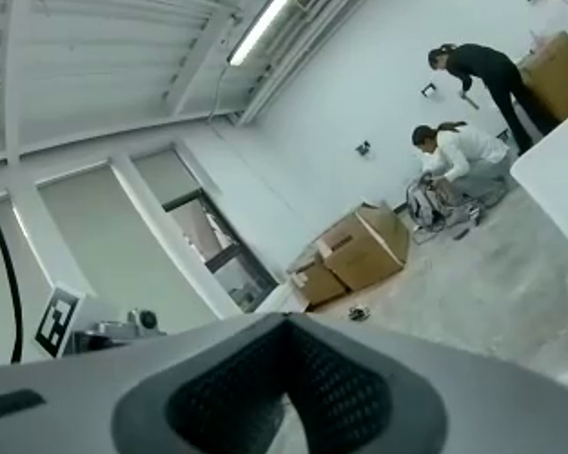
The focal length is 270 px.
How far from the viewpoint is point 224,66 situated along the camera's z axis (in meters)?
2.720

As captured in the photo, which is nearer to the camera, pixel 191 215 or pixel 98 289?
pixel 98 289

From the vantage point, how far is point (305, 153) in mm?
3842

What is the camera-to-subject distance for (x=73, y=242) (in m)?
1.884

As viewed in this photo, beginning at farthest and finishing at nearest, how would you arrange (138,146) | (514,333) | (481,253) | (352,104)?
(352,104), (138,146), (481,253), (514,333)

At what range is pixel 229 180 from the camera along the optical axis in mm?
3199

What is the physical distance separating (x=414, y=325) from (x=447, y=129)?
4.804 feet

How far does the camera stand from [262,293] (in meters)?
3.068

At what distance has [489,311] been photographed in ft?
3.841

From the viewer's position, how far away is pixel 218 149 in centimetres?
329.3

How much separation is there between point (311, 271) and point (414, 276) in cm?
99.6

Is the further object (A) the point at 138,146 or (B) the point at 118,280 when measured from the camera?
(A) the point at 138,146

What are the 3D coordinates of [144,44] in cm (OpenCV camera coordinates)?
(-114.1, -142.0, 175.0)

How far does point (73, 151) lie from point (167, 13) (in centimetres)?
145.2

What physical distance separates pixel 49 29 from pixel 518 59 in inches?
161.77

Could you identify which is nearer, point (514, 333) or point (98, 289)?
point (514, 333)

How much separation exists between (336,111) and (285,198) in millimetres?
1363

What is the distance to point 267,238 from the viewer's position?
10.515ft

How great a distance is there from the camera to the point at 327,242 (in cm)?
252.1

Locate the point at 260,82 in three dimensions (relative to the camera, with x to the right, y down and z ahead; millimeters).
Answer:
(-337, -2010, 3491)

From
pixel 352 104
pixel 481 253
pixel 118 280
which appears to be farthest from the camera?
pixel 352 104

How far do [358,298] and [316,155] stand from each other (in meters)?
2.159

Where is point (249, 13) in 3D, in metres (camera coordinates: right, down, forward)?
(-0.347, -2.075, 2.185)
